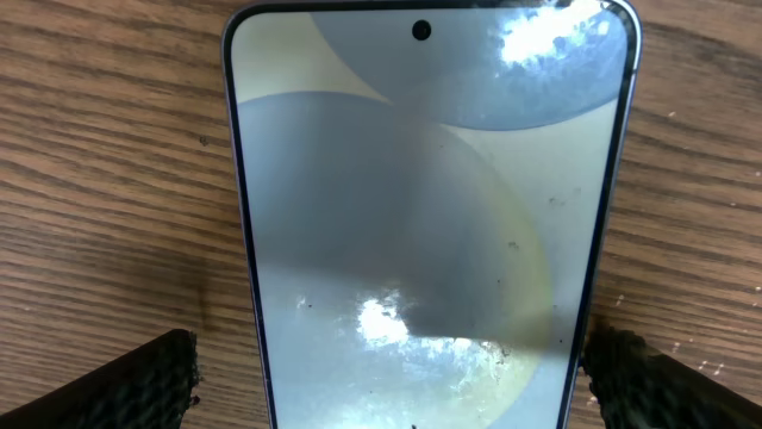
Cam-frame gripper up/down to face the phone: up
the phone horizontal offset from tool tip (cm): right by 0.8
